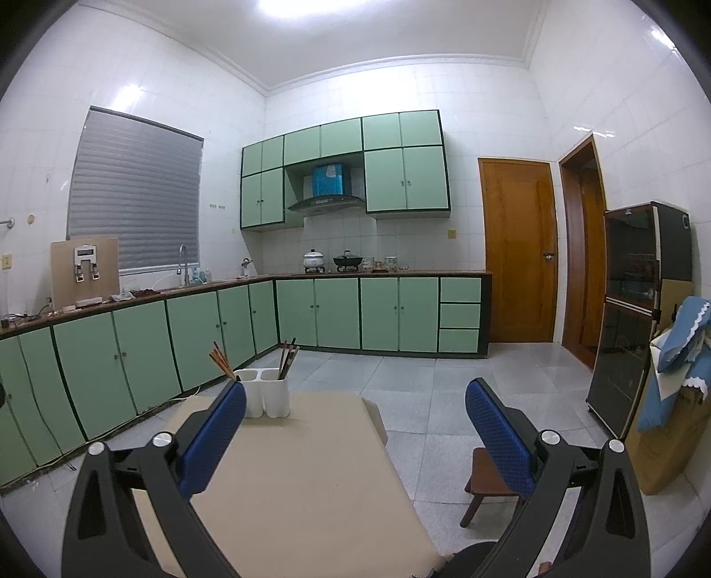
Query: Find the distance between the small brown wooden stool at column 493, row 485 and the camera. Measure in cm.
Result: 65.0cm
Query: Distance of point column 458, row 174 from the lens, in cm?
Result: 257.8cm
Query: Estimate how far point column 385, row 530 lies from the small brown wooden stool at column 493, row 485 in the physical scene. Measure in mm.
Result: 554mm
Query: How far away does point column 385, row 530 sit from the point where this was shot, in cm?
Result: 32.5cm
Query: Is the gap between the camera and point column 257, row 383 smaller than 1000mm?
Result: Yes
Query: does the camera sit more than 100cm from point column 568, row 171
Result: Yes
